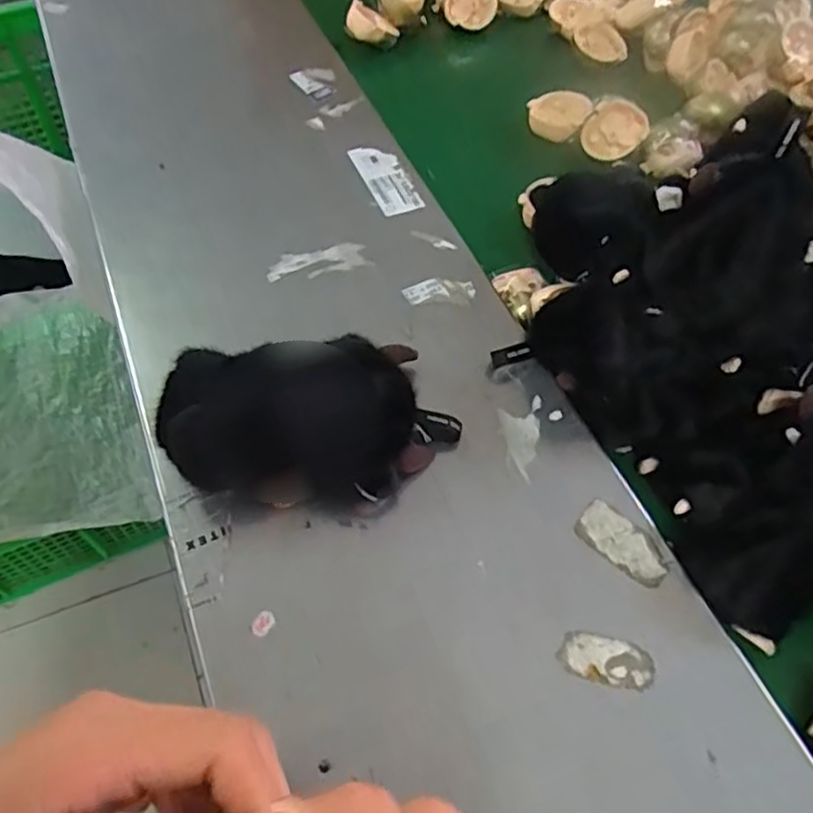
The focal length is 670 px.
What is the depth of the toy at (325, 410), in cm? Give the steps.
Opposite edges: (157, 444), (455, 417)
Real size ≈ 16.4 cm
Size in pixels = √((455 − 157)² + (444 − 417)²) = 299 px
Distance = focal length × real size ÷ size in pixels = 670 × 16.4 ÷ 299 = 36.7 cm
